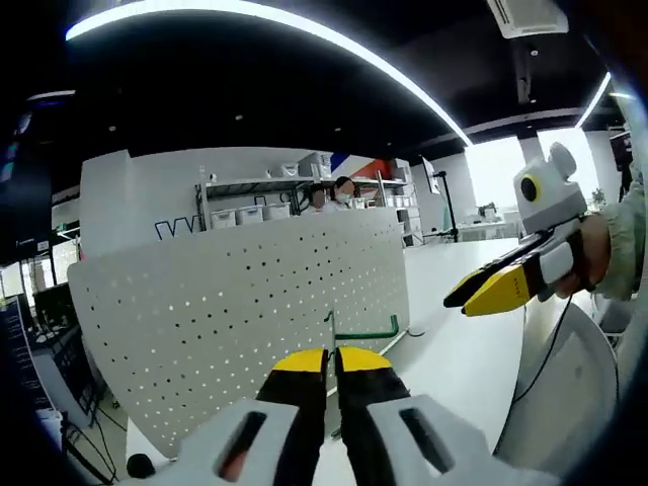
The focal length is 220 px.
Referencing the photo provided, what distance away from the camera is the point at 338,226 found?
420 mm

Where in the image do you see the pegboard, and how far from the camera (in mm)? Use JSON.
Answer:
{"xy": [244, 304], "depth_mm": 292}

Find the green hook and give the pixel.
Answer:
[361, 336]

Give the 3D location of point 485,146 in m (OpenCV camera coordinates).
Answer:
(4.135, -2.644, 4.002)

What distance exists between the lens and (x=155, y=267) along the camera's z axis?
21.2 centimetres

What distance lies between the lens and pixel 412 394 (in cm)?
32.3

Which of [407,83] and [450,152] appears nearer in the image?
[407,83]

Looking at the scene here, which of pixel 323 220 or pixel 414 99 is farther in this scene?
pixel 414 99

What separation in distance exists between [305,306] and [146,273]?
261mm

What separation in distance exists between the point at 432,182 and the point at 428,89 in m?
1.802

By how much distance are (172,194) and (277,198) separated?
157.7 centimetres

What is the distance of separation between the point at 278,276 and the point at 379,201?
3723mm

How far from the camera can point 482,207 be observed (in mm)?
3233

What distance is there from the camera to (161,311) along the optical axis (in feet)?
0.696

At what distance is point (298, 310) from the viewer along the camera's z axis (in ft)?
1.148

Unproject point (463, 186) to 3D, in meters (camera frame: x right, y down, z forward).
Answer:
(3.603, -1.608, 4.704)

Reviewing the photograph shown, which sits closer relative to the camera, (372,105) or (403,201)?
(372,105)

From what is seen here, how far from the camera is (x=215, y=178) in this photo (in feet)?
6.538

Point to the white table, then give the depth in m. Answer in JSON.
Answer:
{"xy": [461, 354], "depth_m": 0.388}

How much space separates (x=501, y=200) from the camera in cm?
393.1
